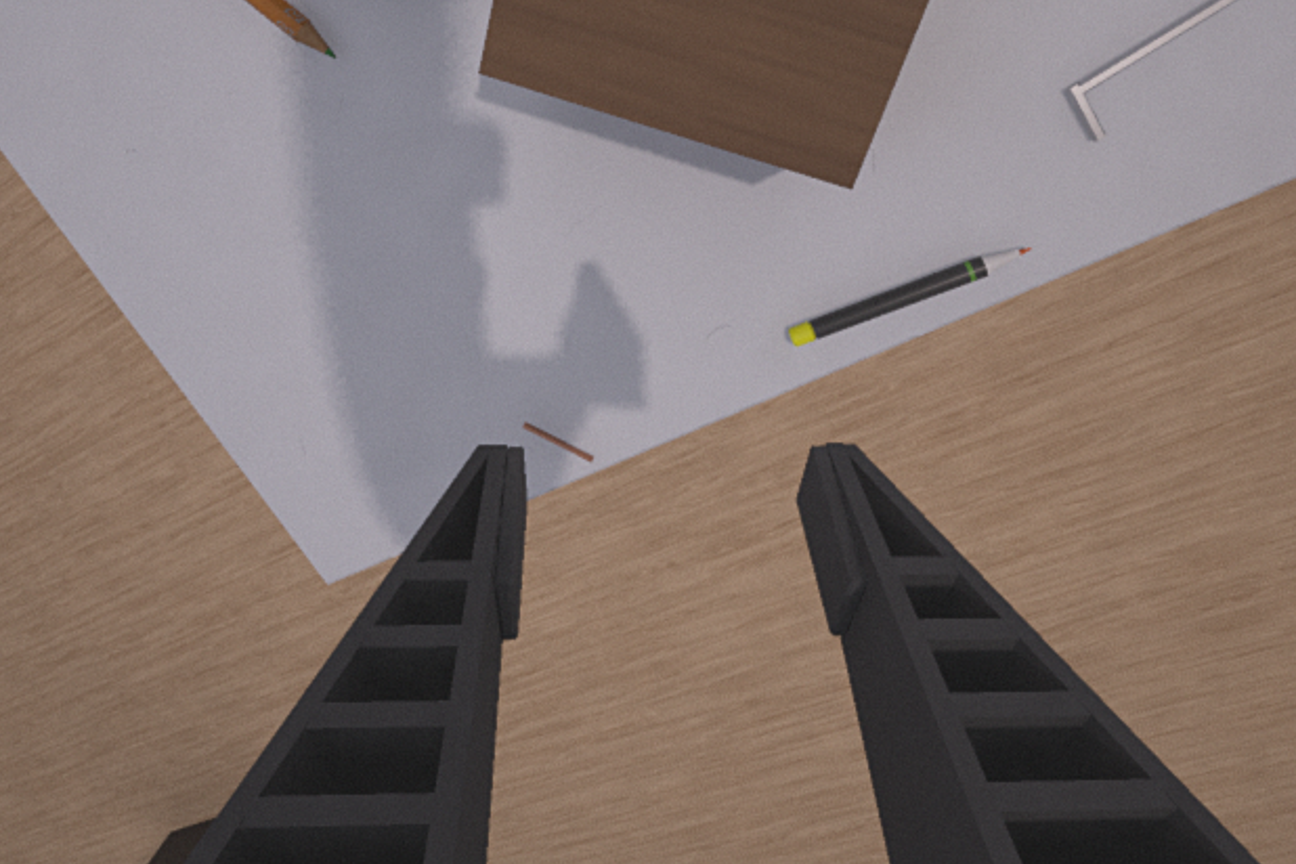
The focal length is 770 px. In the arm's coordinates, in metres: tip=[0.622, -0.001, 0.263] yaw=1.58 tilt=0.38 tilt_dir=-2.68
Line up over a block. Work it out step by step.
Block: at (701, 13)
Going straight down, the gripper lands at: (710, 186)
Gap right in the picture ≈ -0.003 m
Gap up in the picture ≈ 0.059 m
Picture right, in the arm's axes = (cos(yaw), sin(yaw)) = (cos(1.58), sin(1.58)) = (-0.009, 1.000)
Picture up, in the arm's axes = (-sin(yaw), cos(yaw)) = (-1.000, -0.009)
Move = gap right × picture right + gap up × picture up = -0.003 × (-0.009, 1.000) + 0.059 × (-1.000, -0.009) = (-0.059, -0.004) m
Goal = tip + move = (0.622, -0.001) + (-0.059, -0.004) = (0.563, -0.005) m
Length of the move = √((-0.059)² + (-0.004)²) = 0.059 m
Lined up already (within 0.02 m)? 0.059 ≥ 0.02, so no
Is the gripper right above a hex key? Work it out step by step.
Hex key: at (1139, 53)
Going straight down, the gripper lands at: (710, 186)
Gap right in the picture ≈ 0.140 m
Gap up in the picture ≈ 0.050 m
Picture right, in the arm's axes = (cos(yaw), sin(yaw)) = (cos(1.58), sin(1.58)) = (-0.009, 1.000)
Picture up, in the arm's axes = (-sin(yaw), cos(yaw)) = (-1.000, -0.009)
Move = gap right × picture right + gap up × picture up = 0.140 × (-0.009, 1.000) + 0.050 × (-1.000, -0.009) = (-0.051, 0.140) m
Goal = tip + move = (0.622, -0.001) + (-0.051, 0.140) = (0.571, 0.139) m
Length of the move = √((-0.051)² + 0.140²) = 0.149 m
Lined up (within 0.02 m)? 0.149 ≥ 0.02, so no
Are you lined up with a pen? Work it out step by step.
Pen: at (900, 296)
Going straight down, the gripper lands at: (710, 186)
Gap right in the picture ≈ 0.075 m
Gap up in the picture ≈ -0.038 m
Picture right, in the arm's axes = (cos(yaw), sin(yaw)) = (cos(1.58), sin(1.58)) = (-0.009, 1.000)
Picture up, in the arm's axes = (-sin(yaw), cos(yaw)) = (-1.000, -0.009)
Move = gap right × picture right + gap up × picture up = 0.075 × (-0.009, 1.000) + (-0.038) × (-1.000, -0.009) = (0.037, 0.075) m
Goal = tip + move = (0.622, -0.001) + (0.037, 0.075) = (0.659, 0.074) m
Length of the move = √(0.037² + 0.075²) = 0.084 m
Lined up (within 0.02 m)? 0.084 ≥ 0.02, so no
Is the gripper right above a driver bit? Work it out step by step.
Driver bit: at (556, 441)
Going straight down, the gripper lands at: (710, 186)
Gap right in the picture ≈ -0.062 m
Gap up in the picture ≈ -0.114 m
Picture right, in the arm's axes = (cos(yaw), sin(yaw)) = (cos(1.58), sin(1.58)) = (-0.009, 1.000)
Picture up, in the arm's axes = (-sin(yaw), cos(yaw)) = (-1.000, -0.009)
Move = gap right × picture right + gap up × picture up = -0.062 × (-0.009, 1.000) + (-0.114) × (-1.000, -0.009) = (0.115, -0.061) m
Goal = tip + move = (0.622, -0.001) + (0.115, -0.061) = (0.737, -0.062) m
Length of the move = √(0.115² + (-0.061)²) = 0.130 m
Lined up (within 0.02 m)? 0.130 ≥ 0.02, so no
